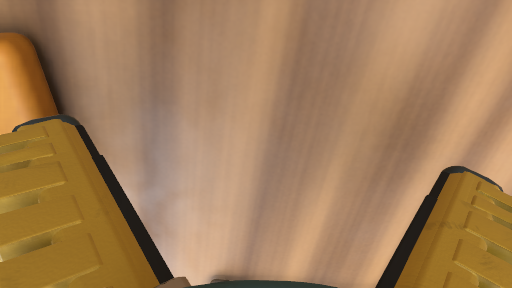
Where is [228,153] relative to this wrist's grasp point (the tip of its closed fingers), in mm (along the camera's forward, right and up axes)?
(39, -15, 7)

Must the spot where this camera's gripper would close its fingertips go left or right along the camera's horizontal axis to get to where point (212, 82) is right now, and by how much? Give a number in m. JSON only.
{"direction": "left", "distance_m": 0.019}

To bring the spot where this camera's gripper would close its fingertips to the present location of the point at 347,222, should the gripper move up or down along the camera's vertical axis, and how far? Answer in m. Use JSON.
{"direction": "down", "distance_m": 0.029}

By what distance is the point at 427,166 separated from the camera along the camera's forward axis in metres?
0.16

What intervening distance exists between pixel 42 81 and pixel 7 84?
0.042 feet

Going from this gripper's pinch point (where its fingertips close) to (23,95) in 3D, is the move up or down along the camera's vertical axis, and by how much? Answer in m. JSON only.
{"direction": "up", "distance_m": 0.029}

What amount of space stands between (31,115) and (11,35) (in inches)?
1.12

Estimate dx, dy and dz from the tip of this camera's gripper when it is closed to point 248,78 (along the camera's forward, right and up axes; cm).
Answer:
(1.9, -0.5, 3.8)

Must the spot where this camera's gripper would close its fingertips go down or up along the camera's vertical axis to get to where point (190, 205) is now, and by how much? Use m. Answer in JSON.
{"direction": "down", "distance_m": 0.019}

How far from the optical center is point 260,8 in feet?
0.40

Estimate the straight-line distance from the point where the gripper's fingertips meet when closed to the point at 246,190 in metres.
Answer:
0.05

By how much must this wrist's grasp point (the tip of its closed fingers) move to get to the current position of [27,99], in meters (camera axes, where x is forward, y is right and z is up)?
(0.008, -0.085, 0.028)

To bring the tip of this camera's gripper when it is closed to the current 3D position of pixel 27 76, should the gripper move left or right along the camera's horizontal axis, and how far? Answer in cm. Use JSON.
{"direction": "left", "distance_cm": 8.4}

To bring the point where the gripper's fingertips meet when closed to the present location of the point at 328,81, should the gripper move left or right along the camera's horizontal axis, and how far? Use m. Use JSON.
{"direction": "right", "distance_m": 0.027}

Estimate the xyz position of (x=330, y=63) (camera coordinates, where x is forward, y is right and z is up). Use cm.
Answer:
(13.3, 2.9, 3.1)

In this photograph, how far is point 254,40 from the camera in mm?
128

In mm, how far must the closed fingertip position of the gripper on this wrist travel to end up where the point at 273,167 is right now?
43

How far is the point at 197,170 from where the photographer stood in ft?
0.53

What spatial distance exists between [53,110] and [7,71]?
2.4 cm

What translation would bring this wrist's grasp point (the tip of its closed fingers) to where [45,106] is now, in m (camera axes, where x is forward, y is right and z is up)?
(0.016, -0.083, 0.026)
